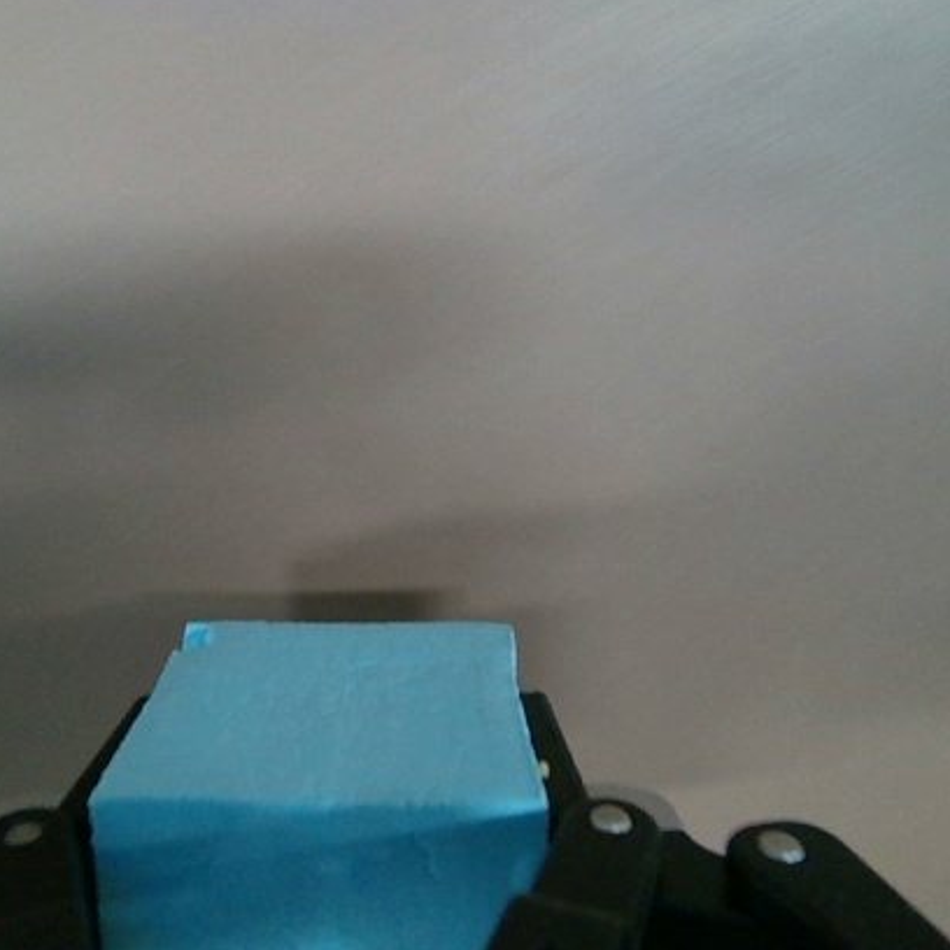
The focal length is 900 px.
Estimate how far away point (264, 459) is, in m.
0.191
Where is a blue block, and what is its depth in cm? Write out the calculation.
Location: (320, 790)
Opposite edges: (96, 788), (543, 788)
Size in the image = 543 - 96 = 447 px
True size ≈ 6.0 cm
Distance = focal length · true size / size in the image = 900 · 6.0 / 447 = 12.1 cm
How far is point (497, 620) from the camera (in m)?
0.198
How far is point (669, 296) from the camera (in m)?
0.181
